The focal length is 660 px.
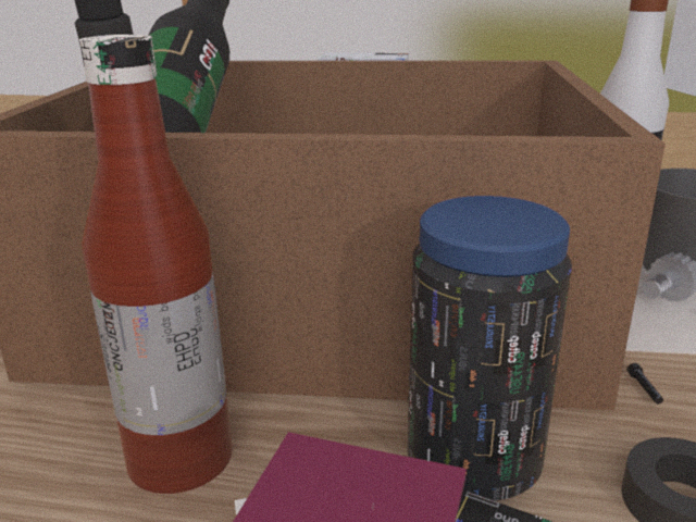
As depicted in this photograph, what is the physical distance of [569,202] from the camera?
359 millimetres

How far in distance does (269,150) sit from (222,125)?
313mm

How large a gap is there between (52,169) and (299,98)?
0.995 ft

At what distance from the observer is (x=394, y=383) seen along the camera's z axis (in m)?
0.420

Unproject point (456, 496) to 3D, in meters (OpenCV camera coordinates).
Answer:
(0.036, 0.078, 0.218)

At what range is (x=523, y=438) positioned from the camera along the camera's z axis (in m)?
0.327

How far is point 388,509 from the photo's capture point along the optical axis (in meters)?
0.213

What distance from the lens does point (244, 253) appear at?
0.392 meters

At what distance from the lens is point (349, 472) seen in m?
0.229

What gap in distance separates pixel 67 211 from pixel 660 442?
36.2 centimetres

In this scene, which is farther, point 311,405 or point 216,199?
point 311,405

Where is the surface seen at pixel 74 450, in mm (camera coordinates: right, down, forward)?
(-161, 112, 388)

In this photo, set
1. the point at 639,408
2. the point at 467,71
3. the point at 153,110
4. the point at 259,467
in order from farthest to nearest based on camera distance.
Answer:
the point at 467,71 > the point at 639,408 > the point at 259,467 > the point at 153,110

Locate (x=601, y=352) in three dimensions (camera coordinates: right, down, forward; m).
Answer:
(0.153, 0.055, 0.396)

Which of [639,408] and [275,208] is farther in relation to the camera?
[639,408]

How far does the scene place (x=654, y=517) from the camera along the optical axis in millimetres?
324

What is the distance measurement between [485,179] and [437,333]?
0.317 ft

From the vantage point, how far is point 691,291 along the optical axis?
524mm

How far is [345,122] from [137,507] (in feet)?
1.350

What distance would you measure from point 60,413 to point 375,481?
275 mm

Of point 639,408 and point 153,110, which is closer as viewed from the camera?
point 153,110

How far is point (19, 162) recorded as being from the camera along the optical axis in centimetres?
38.1

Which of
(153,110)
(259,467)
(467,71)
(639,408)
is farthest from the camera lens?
(467,71)
